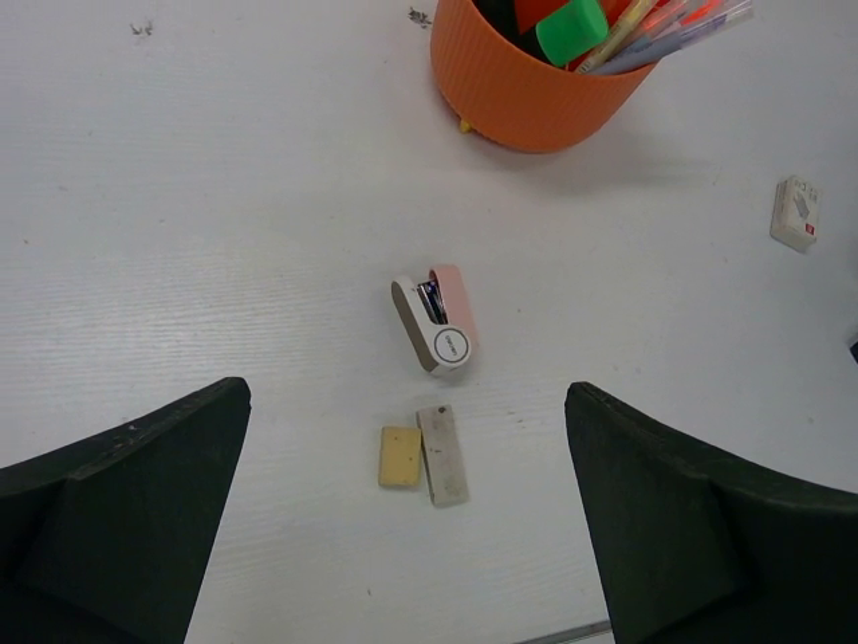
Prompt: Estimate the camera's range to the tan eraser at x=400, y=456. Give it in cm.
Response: 29.3

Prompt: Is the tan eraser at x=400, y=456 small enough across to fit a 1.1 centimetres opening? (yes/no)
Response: No.

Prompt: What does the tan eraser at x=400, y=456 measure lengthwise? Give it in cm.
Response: 3.4

